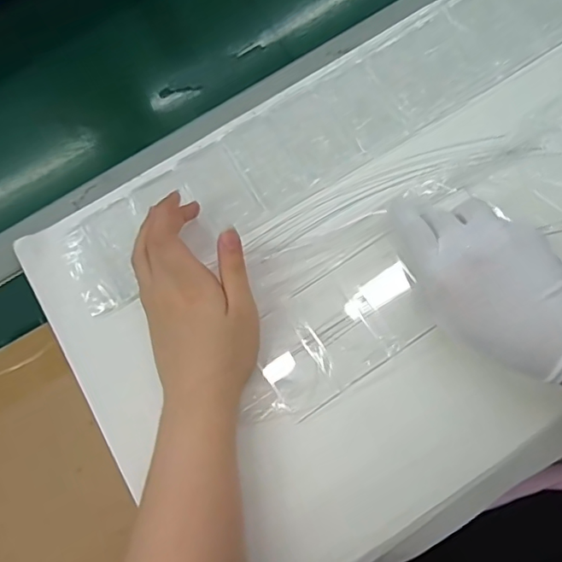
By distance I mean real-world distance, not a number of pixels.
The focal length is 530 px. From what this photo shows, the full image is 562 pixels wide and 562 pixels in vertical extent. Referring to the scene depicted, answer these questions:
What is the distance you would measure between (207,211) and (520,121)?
0.26 meters

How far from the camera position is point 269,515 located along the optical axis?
0.37m

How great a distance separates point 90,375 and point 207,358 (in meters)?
0.11

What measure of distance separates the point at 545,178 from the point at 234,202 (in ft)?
0.80

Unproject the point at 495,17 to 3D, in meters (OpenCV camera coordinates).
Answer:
(0.193, -0.237, 0.450)

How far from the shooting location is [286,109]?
0.45 meters

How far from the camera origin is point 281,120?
445 millimetres

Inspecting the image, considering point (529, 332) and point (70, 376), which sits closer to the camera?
point (529, 332)

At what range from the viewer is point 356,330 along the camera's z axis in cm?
38.6

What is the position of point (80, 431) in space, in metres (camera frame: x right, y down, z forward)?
(-0.144, 0.108, 0.396)

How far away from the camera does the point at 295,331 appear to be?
1.283 feet

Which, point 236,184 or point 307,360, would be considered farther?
point 236,184

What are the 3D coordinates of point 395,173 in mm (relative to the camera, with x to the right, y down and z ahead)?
(93, -88, 420)

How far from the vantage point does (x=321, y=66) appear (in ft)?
1.52

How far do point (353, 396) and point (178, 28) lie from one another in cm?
68.8

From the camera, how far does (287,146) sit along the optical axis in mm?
437

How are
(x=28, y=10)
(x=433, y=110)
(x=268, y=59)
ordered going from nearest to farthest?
(x=433, y=110) < (x=268, y=59) < (x=28, y=10)

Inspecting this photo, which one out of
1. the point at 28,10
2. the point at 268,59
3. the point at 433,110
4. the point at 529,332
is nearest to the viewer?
the point at 529,332

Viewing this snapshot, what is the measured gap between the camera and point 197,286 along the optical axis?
0.36 metres

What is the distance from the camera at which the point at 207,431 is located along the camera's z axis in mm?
345

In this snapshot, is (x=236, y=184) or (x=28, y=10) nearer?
(x=236, y=184)

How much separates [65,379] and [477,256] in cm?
30.8

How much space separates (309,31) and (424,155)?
0.18 m
